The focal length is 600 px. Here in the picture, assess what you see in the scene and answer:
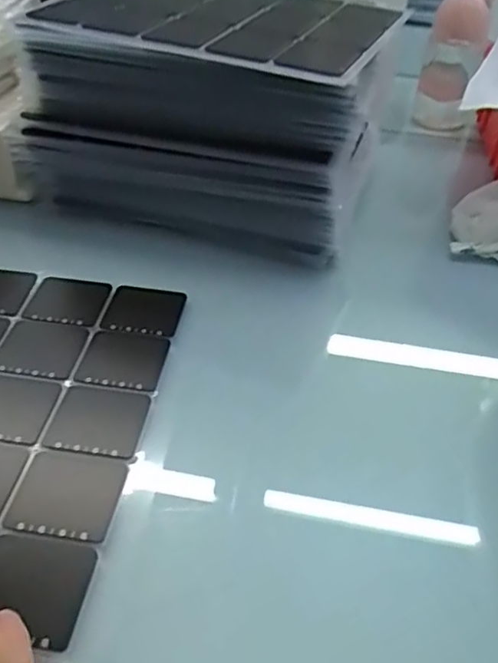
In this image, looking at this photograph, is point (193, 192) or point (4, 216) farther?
point (4, 216)

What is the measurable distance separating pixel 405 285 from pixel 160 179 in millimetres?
252

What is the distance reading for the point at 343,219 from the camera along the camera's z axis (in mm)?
486

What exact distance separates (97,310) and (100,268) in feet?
0.346

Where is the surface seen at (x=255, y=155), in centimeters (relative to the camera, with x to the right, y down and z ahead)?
(0.5, -13.7, 46.5)

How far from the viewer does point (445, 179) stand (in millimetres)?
742

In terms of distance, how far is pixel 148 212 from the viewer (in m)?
0.497

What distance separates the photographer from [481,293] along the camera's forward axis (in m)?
0.520

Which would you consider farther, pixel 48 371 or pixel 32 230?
pixel 32 230

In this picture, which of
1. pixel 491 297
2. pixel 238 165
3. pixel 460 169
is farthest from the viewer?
pixel 460 169

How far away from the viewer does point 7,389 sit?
1.283 feet

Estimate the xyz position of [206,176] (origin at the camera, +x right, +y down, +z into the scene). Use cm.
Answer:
(-3.3, -12.1, 46.8)

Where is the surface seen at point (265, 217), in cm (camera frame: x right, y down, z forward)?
(1.3, -9.1, 48.0)

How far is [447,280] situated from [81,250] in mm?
323

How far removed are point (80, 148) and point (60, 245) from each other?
8.5 centimetres

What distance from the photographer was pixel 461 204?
54.2cm

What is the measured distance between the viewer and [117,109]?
0.460 meters

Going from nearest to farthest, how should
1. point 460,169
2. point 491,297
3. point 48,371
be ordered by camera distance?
point 48,371
point 491,297
point 460,169

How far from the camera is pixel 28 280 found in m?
0.463

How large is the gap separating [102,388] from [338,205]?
0.229 metres

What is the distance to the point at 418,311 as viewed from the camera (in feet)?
1.869

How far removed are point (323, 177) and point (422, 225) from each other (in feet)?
1.165
